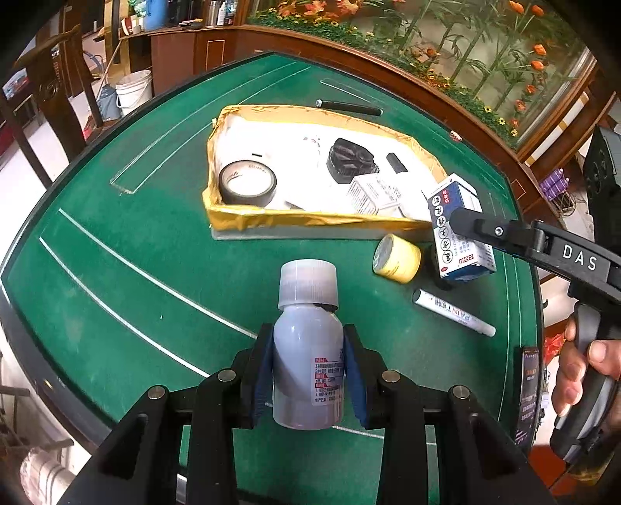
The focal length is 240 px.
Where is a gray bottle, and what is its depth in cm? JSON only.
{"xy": [307, 350], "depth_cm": 9.4}
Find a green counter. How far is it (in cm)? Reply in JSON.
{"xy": [163, 249], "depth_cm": 18.5}
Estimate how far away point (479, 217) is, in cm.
11.9
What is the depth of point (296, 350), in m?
0.094
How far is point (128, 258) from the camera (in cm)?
17.2
